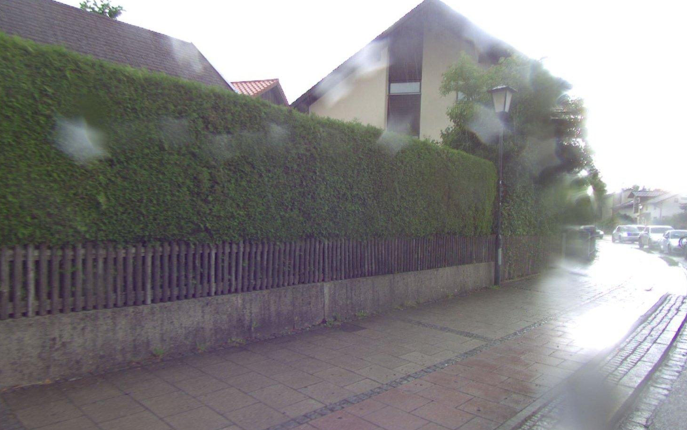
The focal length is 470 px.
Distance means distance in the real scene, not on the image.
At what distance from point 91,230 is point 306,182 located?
265 centimetres

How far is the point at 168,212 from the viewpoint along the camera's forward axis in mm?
4309

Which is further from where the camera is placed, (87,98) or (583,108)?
(583,108)

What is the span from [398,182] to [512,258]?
5228mm

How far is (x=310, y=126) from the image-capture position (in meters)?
5.95

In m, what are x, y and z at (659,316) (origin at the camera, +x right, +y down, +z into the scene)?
(4.94, 1.54, 7.88)

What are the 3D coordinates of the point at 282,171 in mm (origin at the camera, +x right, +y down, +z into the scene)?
(-719, -488, 5485)

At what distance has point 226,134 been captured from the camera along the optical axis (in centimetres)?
489

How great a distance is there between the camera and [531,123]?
10.9 m

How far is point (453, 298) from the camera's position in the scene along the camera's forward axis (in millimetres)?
8448

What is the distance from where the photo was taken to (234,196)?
16.1 ft

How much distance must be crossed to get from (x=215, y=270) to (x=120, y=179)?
4.72ft

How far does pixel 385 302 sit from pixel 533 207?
7.09 metres

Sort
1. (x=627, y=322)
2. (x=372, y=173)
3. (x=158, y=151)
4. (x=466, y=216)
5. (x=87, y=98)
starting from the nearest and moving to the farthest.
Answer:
(x=87, y=98) → (x=158, y=151) → (x=372, y=173) → (x=627, y=322) → (x=466, y=216)

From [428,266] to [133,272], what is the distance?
5.33m

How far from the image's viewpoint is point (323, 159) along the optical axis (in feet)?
19.7

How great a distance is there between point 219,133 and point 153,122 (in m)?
0.75

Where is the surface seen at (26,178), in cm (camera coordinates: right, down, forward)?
(-242, -27, 336)

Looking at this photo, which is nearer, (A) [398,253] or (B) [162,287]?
(B) [162,287]

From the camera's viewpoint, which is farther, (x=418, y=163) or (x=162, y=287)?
(x=418, y=163)

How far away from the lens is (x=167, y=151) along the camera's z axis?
4.31 meters

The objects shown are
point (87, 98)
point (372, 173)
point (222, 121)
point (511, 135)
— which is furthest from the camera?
point (511, 135)

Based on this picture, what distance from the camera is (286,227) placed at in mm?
5514
